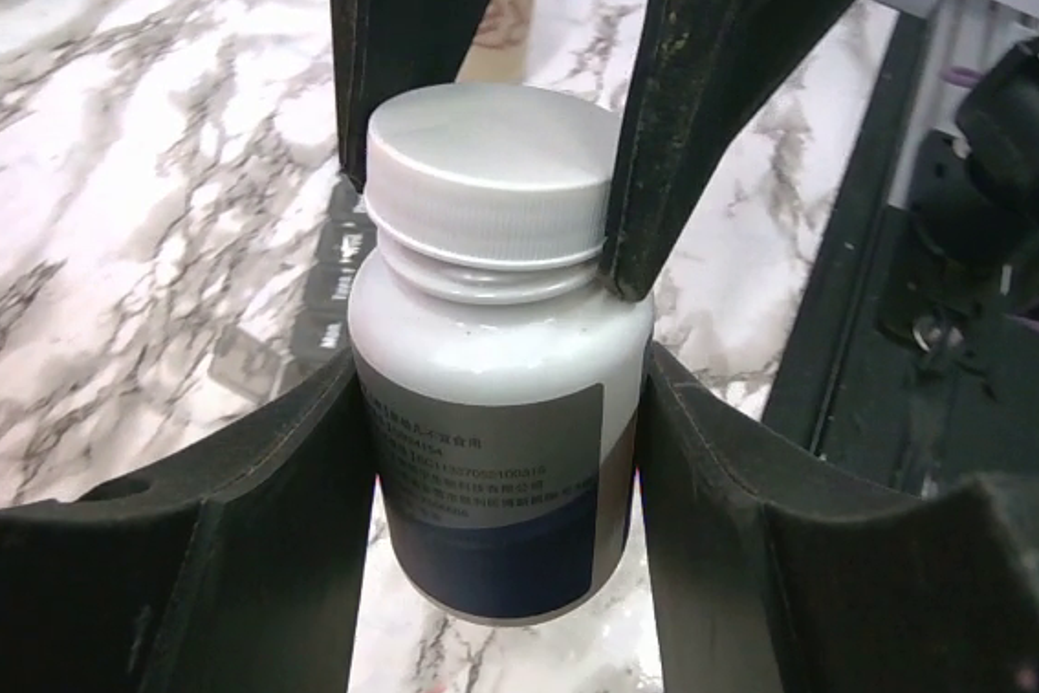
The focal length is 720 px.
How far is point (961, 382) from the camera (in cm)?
42.4
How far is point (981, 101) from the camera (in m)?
0.393
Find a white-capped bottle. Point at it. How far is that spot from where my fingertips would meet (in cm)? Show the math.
Where the fingertips would meet: at (511, 357), depth ≈ 14.9 cm
White-capped bottle: at (497, 358), depth ≈ 9.7 cm
Forward = object depth - fingertip depth = 9.7 - 14.9 = -5.2 cm
Right of the fingertips ≈ 0.0 cm
Down from the fingertips ≈ -0.6 cm
Straight-line distance = √(forward² + right² + down²) = √((-5.2)² + 0.0² + (-0.6)²) = 5.2 cm
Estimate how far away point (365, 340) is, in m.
0.105
